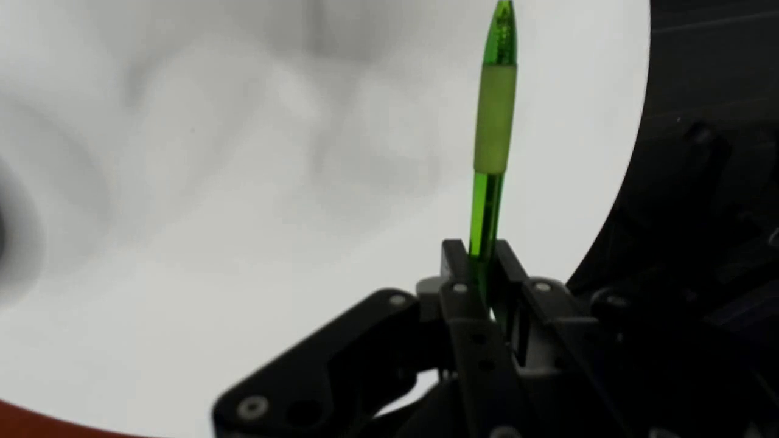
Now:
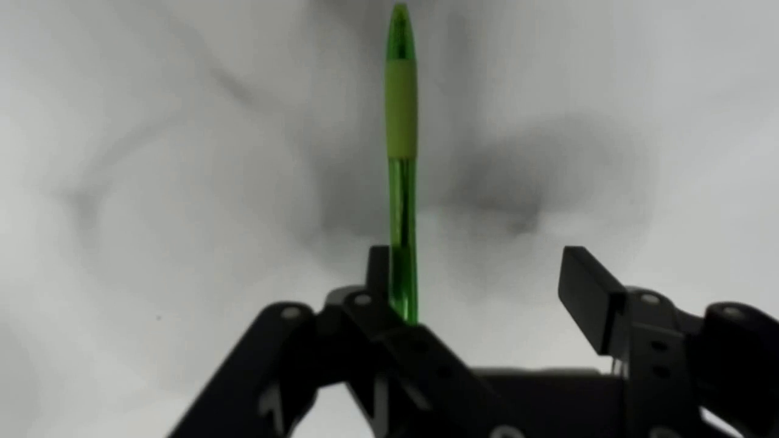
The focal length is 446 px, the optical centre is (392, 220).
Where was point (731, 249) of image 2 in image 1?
[595, 42]
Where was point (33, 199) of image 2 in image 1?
[89, 38]
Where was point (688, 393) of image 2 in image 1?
on the gripper
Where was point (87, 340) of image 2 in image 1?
[141, 154]
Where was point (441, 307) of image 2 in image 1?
[396, 106]
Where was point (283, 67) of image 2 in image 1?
out of view
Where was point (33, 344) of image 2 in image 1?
[101, 160]
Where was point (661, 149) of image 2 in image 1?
out of view
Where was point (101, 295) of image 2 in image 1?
[148, 115]
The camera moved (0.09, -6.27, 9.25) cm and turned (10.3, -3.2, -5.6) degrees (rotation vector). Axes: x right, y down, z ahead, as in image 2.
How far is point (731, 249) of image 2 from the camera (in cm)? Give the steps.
Same point in image 1: (595, 42)
Lens distortion: small
Corrected for the turn = (595, 42) rotated by (-10.3, 3.2, 5.6) degrees = (627, 147)
Shift in x = 627 - 731 = -104 px
Pixels from centre = 627 - 392 = 235 px
Depth = (focal length * move right - pixels from centre * move ahead) / shift = (446 * 0.09 - 235 * 9.25) / (-104) = (40.14 - 2173.75) / (-104) = -2133.61 / (-104) = 20.5 cm
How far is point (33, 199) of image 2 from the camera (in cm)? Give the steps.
Same point in image 1: (89, 38)
Lens distortion: small
Corrected for the turn = (89, 38) rotated by (-10.3, 3.2, 5.6) degrees = (154, 106)
Shift in x = 154 - 33 = 121 px
Pixels from centre = 154 - 392 = -238 px
Depth = (focal length * move right - pixels from centre * move ahead) / shift = (446 * 0.09 - (-238) * 9.25) / 121 = (40.14 - (-2201.5)) / 121 = 2241.64 / 121 = 18.5 cm
